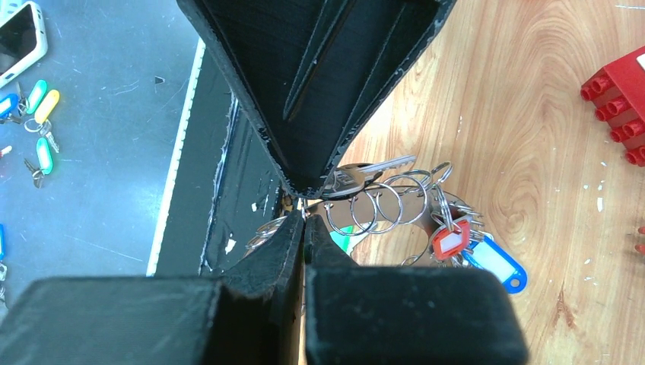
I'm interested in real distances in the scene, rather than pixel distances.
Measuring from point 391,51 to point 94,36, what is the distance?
1.480 ft

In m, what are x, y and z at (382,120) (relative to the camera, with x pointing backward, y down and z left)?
(-0.267, -0.049, -0.052)

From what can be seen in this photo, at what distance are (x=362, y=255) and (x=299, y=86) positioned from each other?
19.3 cm

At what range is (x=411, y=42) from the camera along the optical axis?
0.084 meters

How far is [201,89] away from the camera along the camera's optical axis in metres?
0.331

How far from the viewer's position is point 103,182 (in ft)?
1.220

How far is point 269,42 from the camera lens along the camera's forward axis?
0.087m

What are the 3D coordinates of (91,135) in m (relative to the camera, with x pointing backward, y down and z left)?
(-0.386, -0.054, 0.271)

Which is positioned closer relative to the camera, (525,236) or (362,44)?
(362,44)

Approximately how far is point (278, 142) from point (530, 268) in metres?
0.209

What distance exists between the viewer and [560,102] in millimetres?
224

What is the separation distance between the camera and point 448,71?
0.253 metres

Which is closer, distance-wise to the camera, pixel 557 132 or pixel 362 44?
pixel 362 44

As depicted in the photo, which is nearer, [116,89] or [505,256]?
[505,256]

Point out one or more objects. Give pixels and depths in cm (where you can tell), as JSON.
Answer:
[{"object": "bare silver key", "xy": [363, 175]}, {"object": "blue tag", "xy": [499, 264], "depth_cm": 21.9}, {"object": "red tag", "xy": [450, 238]}]

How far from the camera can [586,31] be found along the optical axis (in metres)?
0.223

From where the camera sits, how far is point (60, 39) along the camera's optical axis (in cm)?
42.3

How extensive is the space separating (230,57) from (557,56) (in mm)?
245
